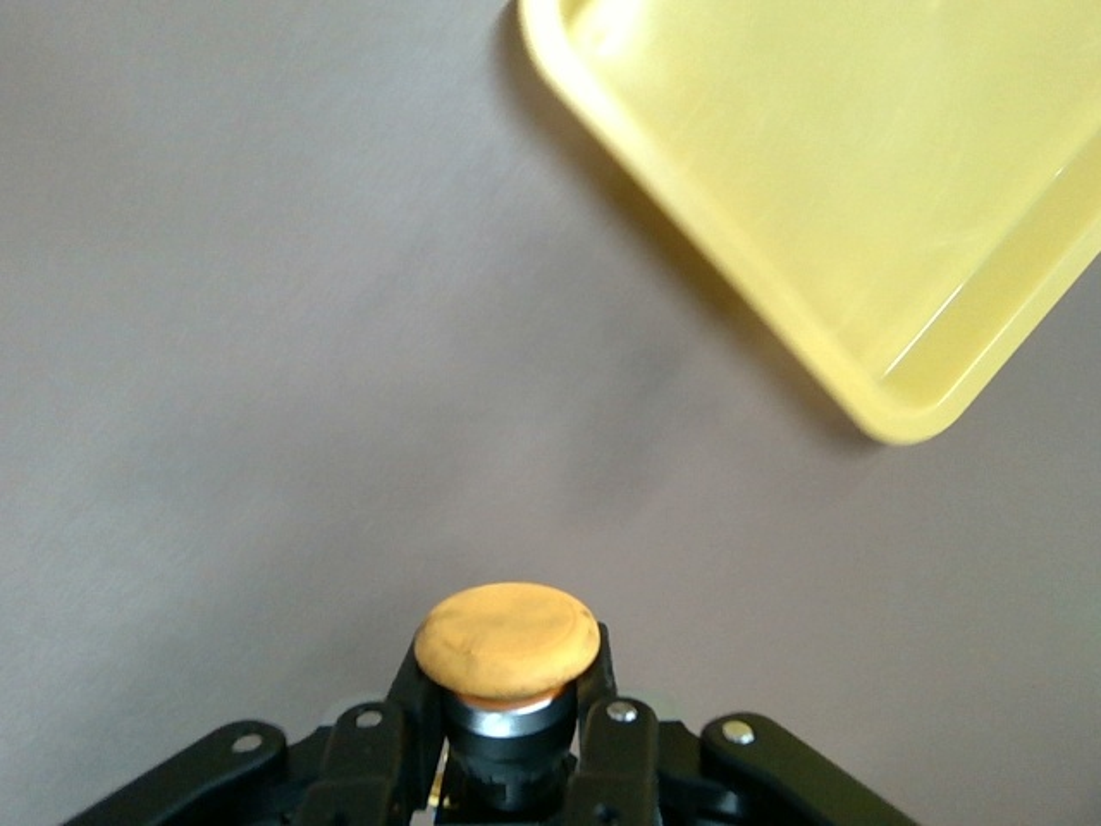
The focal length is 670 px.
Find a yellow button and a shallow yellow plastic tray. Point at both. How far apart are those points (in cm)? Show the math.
Yellow button: at (503, 641), depth ≈ 13.2 cm
Shallow yellow plastic tray: at (881, 164), depth ≈ 30.3 cm
Difference in the image plane ≈ 22.7 cm
Depth difference = 30.3 - 13.2 = 17.1 cm
Distance = sqrt(difference in the image plane^2 + depth difference^2) = sqrt(22.7^2 + 17.1^2) = 28.4 cm
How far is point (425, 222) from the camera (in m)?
0.259
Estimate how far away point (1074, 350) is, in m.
0.346
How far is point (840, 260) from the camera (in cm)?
30.6
